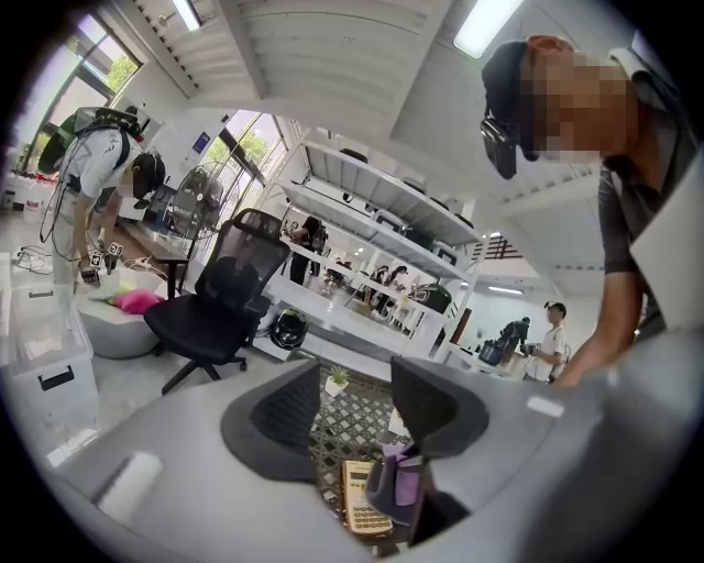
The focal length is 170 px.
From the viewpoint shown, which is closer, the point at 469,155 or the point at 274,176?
the point at 274,176

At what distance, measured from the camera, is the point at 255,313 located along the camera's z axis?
0.65 metres

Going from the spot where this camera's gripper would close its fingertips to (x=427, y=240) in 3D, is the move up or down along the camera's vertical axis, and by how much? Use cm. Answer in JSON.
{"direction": "up", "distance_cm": 43.3}

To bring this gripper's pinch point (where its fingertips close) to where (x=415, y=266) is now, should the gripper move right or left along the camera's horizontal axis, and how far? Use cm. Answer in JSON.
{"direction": "right", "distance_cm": 72.4}

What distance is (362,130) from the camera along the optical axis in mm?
1677

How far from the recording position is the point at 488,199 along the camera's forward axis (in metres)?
1.86

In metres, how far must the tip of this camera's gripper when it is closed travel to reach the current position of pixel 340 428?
0.41

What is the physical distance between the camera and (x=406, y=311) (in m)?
4.59

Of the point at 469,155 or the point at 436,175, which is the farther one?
the point at 436,175

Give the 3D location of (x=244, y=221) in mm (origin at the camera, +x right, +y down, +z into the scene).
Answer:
(-750, -400, 971)

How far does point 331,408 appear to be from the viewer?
0.40 meters

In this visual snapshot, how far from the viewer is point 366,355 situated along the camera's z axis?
1.94 meters

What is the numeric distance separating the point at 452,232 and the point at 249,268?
1854mm

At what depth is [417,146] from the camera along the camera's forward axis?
1.71 m

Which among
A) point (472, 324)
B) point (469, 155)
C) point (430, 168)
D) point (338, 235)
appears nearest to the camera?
point (469, 155)

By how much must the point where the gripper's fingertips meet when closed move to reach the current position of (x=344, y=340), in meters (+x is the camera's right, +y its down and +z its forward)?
(-0.128, 0.667, 1.795)

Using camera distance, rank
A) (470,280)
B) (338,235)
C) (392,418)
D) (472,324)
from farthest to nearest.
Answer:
(338,235), (472,324), (470,280), (392,418)

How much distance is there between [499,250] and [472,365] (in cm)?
435.2

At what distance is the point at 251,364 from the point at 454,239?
231.7 cm

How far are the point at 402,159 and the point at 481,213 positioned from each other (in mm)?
1291

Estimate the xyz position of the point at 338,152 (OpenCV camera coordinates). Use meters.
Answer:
(-0.136, -1.048, 1.152)

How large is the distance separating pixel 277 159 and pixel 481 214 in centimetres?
752.3

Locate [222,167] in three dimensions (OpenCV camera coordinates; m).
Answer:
(-3.773, -3.222, 3.421)

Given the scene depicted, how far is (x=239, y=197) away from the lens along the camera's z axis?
15.812 feet

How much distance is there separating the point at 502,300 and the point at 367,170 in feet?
18.14

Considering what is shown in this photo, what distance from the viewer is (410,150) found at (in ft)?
5.72
